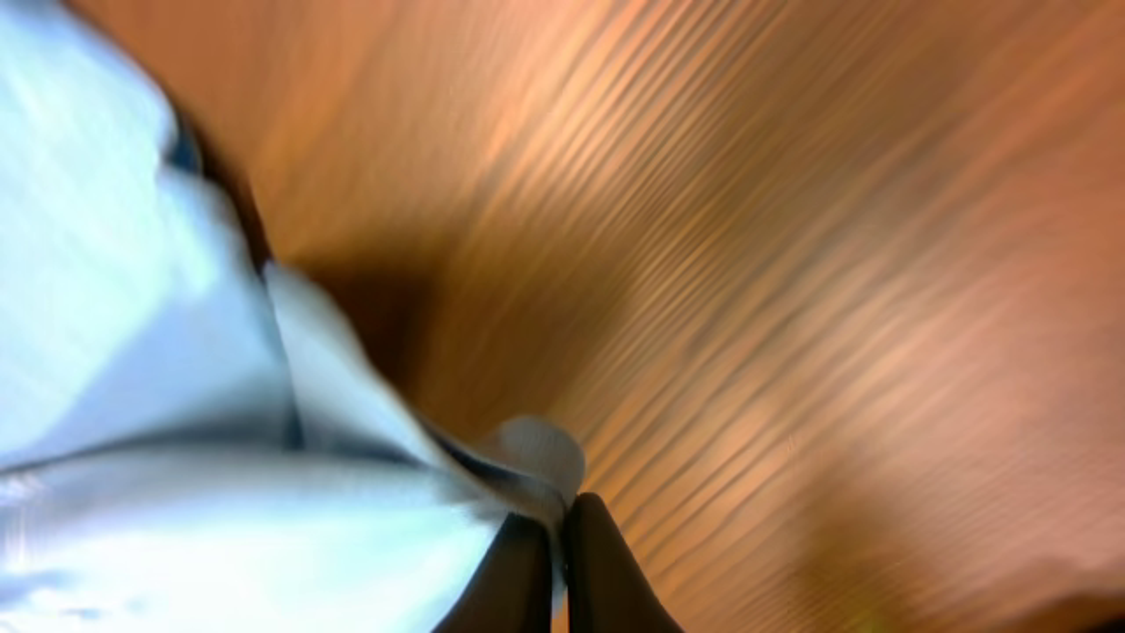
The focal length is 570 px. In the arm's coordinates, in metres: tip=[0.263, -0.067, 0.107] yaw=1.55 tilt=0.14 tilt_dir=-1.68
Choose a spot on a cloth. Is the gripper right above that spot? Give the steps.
Cloth: at (118, 301)
Going straight down, the gripper lands at: (605, 277)
Offset right in the picture: about -0.217 m
Offset up in the picture: about -0.026 m
Picture right, in the arm's axes = (cos(yaw), sin(yaw)) = (cos(1.55), sin(1.55)) = (0.021, 1.000)
Picture up, in the arm's axes = (-sin(yaw), cos(yaw)) = (-1.000, 0.021)
Move = offset right * picture right + offset up * picture up = -0.217 * (0.021, 1.000) + (-0.026) * (-1.000, 0.021) = (0.021, -0.218) m
Goal = tip + move = (0.263, -0.067) + (0.021, -0.218) = (0.284, -0.285) m
Length of the move = sqrt(0.021^2 + (-0.218)^2) = 0.219 m
Lined up (within 0.02 m)? 0.219 >= 0.02, so no
